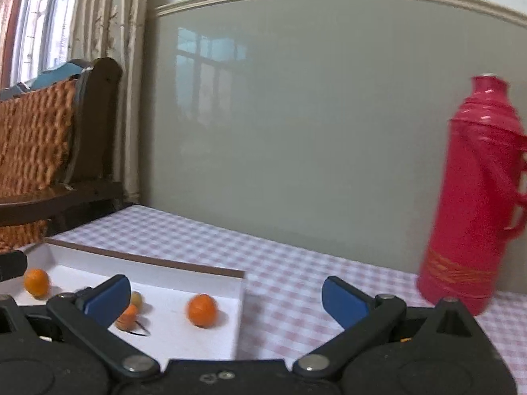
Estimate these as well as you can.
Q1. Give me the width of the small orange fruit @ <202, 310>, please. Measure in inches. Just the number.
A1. 1.4

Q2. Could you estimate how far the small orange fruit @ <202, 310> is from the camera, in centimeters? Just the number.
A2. 32.5

